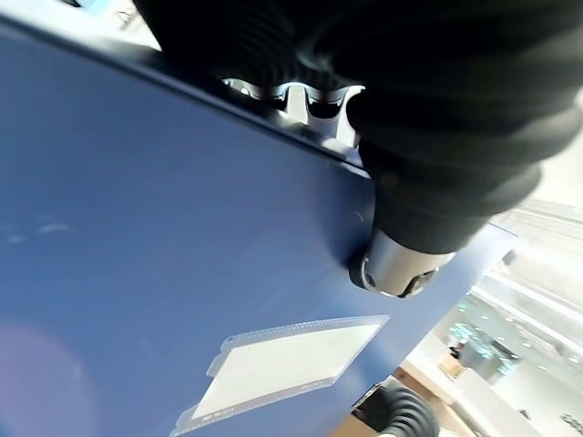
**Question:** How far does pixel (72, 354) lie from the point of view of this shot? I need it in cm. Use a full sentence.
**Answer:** The depth of pixel (72, 354) is 8.9cm.

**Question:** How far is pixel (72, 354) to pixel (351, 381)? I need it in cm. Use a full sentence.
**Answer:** Measured in 3D, the distance from pixel (72, 354) to pixel (351, 381) is 17.6cm.

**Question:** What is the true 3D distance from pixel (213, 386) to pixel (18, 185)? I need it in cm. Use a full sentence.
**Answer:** The Euclidean distance from pixel (213, 386) to pixel (18, 185) measures 11.7cm.

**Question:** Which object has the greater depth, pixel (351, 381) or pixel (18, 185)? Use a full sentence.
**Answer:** Seen from the camera, of pixel (351, 381) and pixel (18, 185) the further one is pixel (351, 381).

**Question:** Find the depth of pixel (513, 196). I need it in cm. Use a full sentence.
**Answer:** Looking through the camera, pixel (513, 196) is about 7.5cm away.

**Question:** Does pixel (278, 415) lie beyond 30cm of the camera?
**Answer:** no

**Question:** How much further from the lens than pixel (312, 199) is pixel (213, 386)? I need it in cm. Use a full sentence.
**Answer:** From the camera, pixel (213, 386) is more distant than pixel (312, 199) by 4.0cm.

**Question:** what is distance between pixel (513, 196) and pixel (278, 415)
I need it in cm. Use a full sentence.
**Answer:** distance from pixel (513, 196) to pixel (278, 415) is roughly 18.6cm

